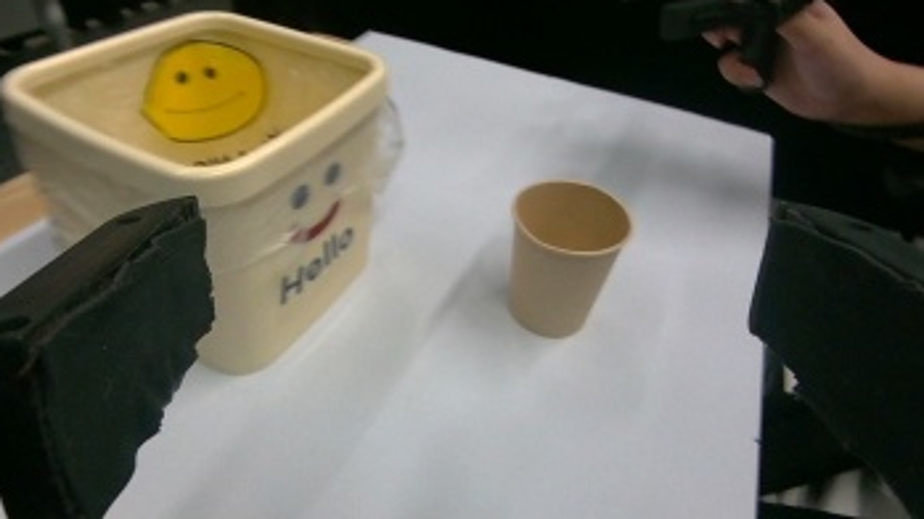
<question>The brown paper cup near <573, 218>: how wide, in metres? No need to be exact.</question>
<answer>0.06 metres</answer>
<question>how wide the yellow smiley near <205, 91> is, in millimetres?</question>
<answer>75 millimetres</answer>
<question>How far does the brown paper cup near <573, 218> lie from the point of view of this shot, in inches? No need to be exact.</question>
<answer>15 inches</answer>
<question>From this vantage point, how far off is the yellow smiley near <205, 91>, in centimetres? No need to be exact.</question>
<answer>40 centimetres</answer>
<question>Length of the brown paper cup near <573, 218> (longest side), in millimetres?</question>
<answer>100 millimetres</answer>
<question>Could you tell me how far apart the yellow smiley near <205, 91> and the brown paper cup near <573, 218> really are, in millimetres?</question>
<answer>268 millimetres</answer>
